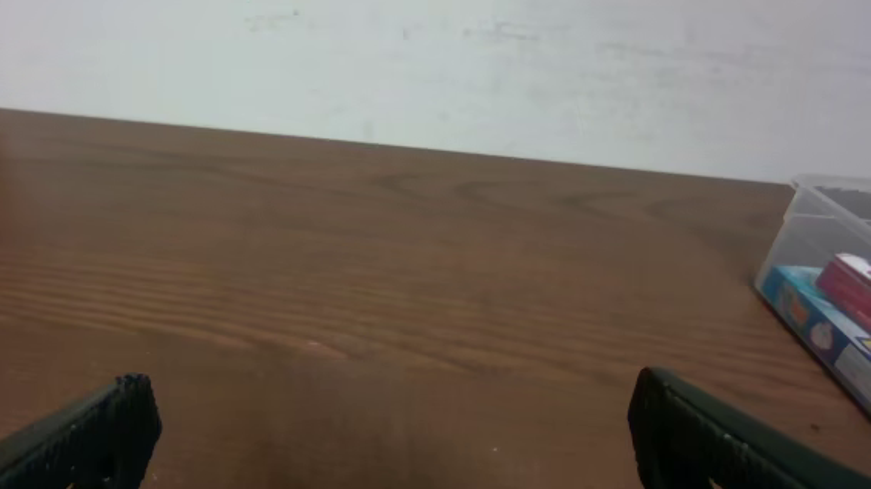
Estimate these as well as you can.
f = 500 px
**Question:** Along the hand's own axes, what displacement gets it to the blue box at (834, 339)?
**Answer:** 305 millimeters to the right / 147 millimeters down / 194 millimeters forward

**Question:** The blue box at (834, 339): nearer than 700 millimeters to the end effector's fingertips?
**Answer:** yes

